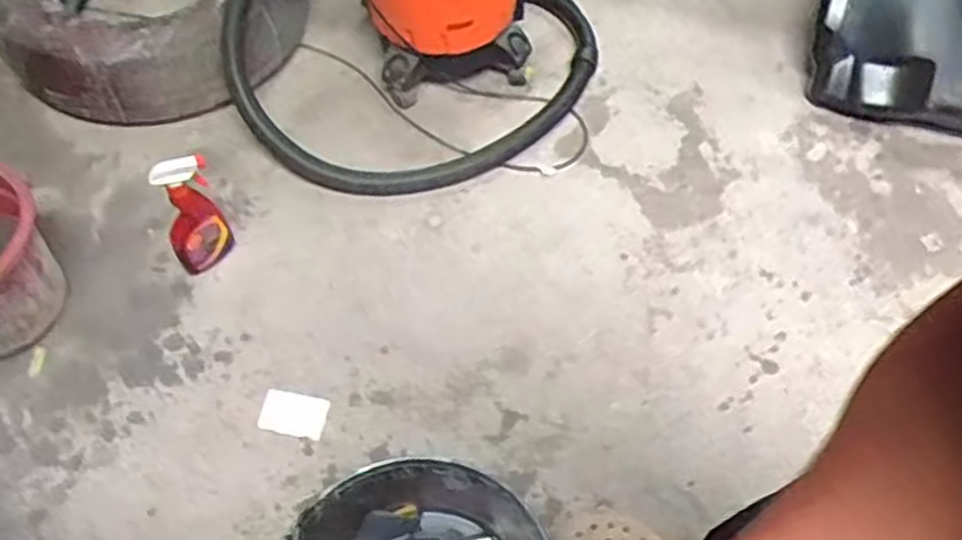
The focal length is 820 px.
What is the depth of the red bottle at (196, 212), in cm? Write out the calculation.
Edge pixels: (170, 158), (212, 267)
True size ≈ 18.1 cm
Size in pixels = √((212 − 170)² + (267 − 158)²) = 117 px
Depth = focal length × true size ÷ size in pixels = 820 × 18.1 ÷ 117 = 126.9 cm
